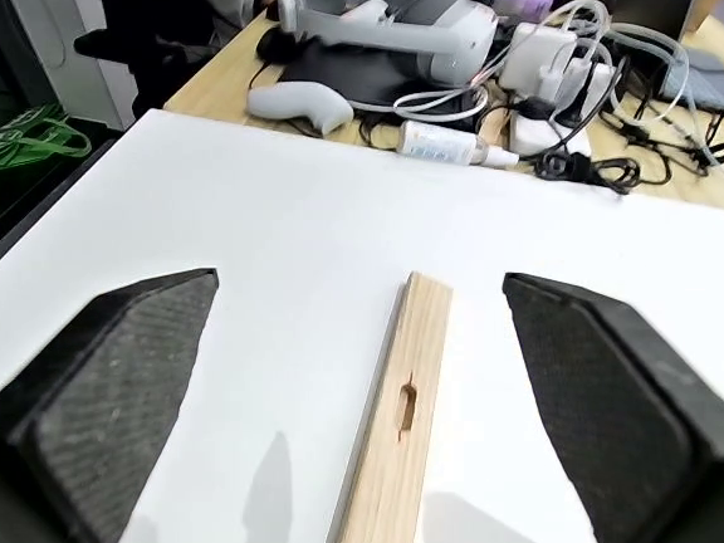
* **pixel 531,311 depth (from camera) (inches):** 3
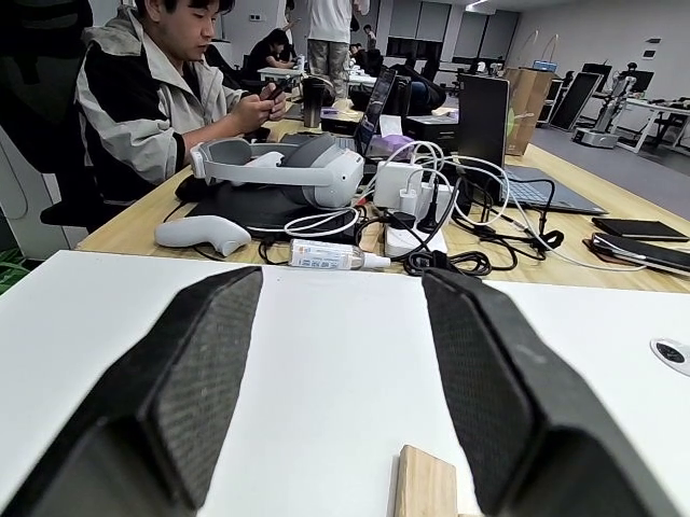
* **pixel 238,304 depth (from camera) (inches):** 3
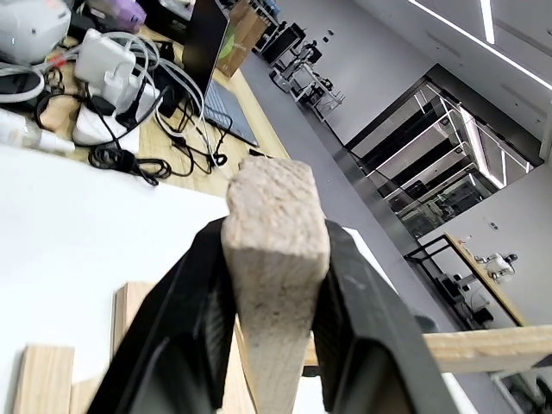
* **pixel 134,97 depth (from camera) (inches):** 18
